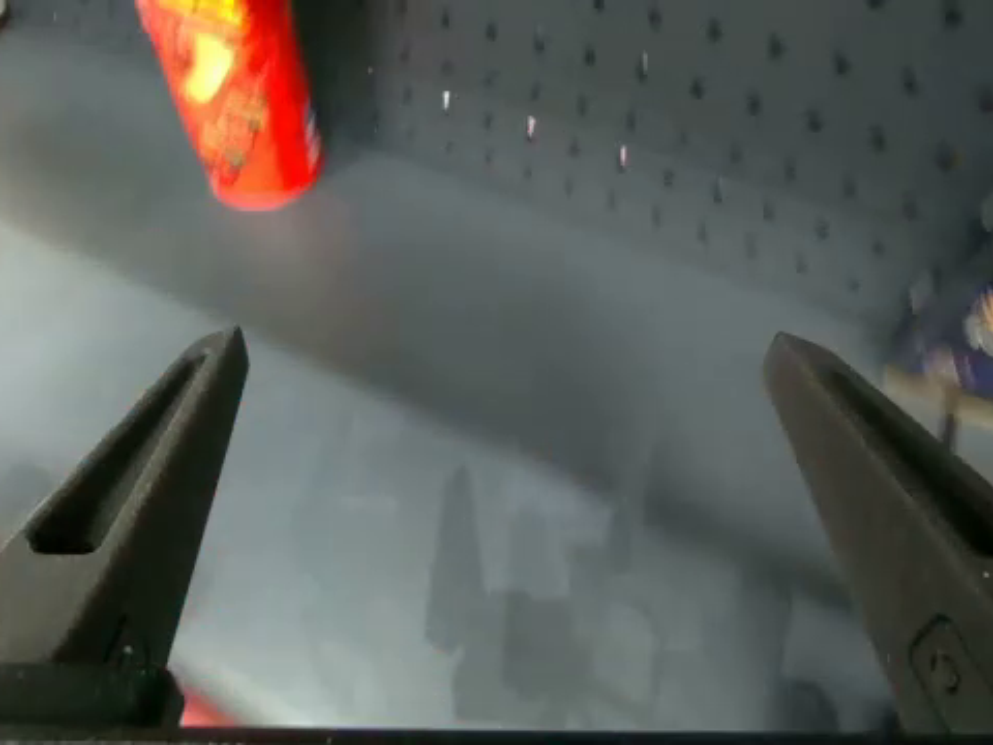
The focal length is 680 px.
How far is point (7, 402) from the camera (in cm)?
32.2
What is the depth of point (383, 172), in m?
0.40
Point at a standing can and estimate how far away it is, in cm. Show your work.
Location: (234, 102)
Endpoints: (179, 110), (307, 82)
Span in the image = sqrt((307 - 179)^2 + (110 - 82)^2) = 131 px
Real span: about 6.7 cm
Depth = focal length * real span / span in the image = 680 * 6.7 / 131 = 34.8 cm
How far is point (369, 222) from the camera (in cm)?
38.3
